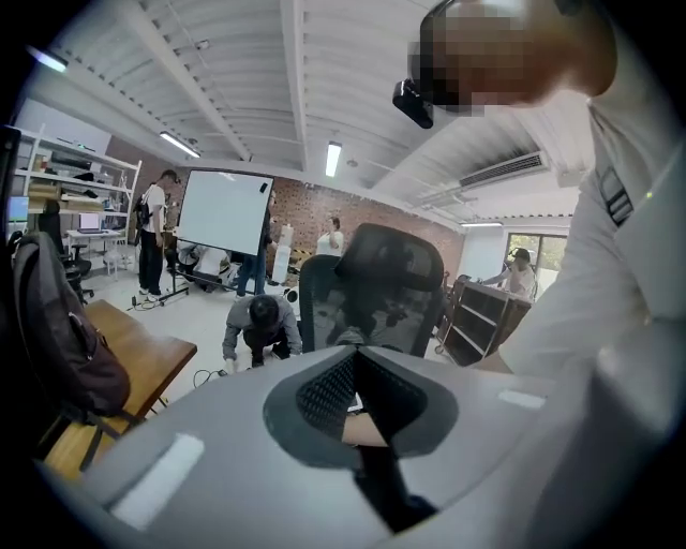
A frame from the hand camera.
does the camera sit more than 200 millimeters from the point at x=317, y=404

No.

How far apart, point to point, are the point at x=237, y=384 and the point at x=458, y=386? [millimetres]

97

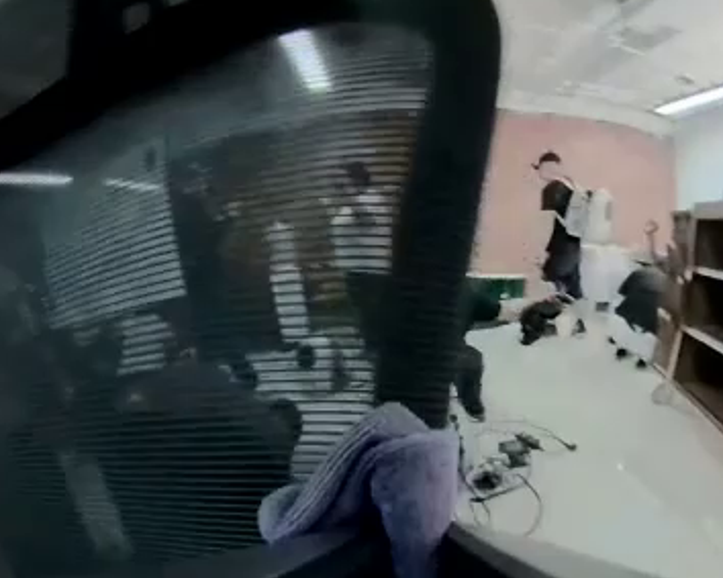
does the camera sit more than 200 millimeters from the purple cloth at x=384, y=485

No.

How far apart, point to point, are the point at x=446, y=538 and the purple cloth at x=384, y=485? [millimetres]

26

